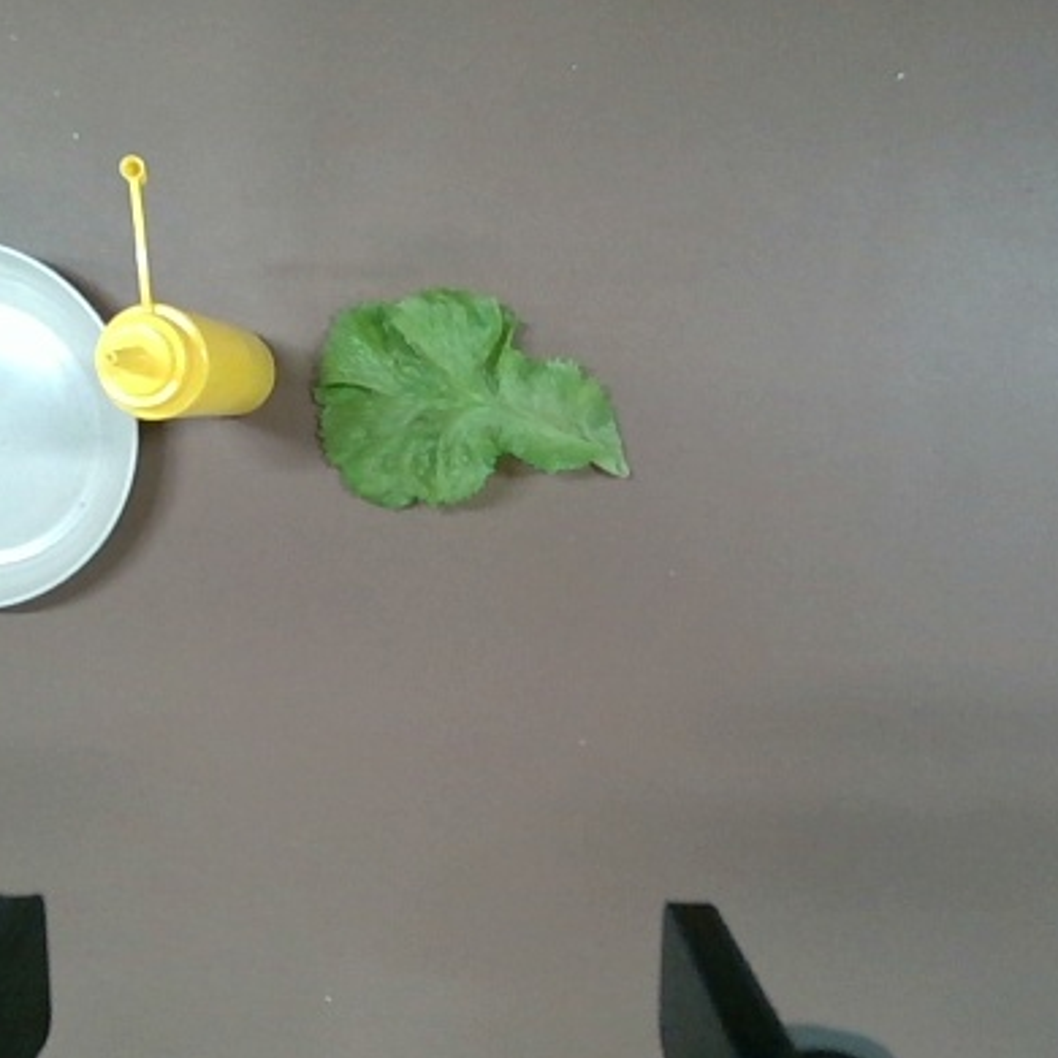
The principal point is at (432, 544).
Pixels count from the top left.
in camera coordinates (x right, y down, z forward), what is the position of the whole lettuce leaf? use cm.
1.1, -7.6, 55.5
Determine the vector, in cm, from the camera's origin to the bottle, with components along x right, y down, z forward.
-9.9, -7.3, 43.1
